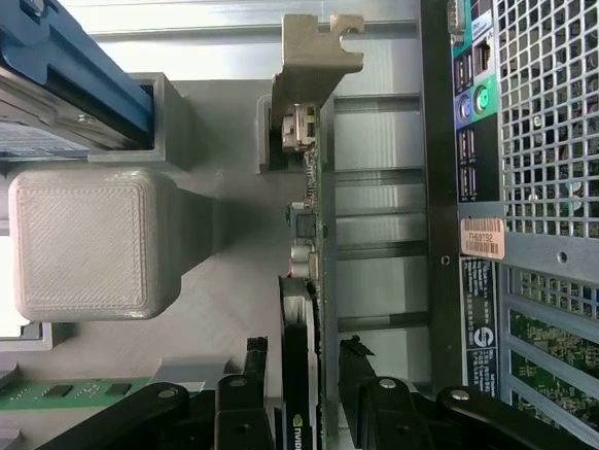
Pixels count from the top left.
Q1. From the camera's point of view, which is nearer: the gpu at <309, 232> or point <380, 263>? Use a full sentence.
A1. Between the gpu at <309, 232> and point <380, 263>, the one that comes first in depth is the gpu at <309, 232>.

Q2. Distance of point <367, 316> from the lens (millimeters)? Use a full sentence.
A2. Point <367, 316> sits 224 mm from the camera.

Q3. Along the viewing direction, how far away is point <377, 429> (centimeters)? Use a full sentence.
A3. Point <377, 429> has a depth from the camera of 8.4 cm.

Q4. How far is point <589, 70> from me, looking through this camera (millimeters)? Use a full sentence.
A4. The distance between the lens and point <589, 70> is 121 mm.

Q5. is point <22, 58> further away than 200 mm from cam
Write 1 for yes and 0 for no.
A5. 0

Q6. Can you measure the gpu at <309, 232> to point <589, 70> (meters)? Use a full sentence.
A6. In the real scene, the gpu at <309, 232> and point <589, 70> are separated by 0.097 m, point to point.

